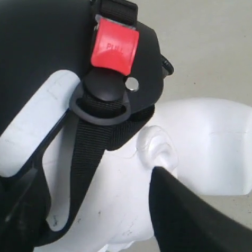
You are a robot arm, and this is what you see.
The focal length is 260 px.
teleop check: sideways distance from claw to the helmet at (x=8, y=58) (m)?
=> Approximately 0.051 metres to the left.
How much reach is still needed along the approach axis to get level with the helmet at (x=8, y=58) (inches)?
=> About 2.1 inches.
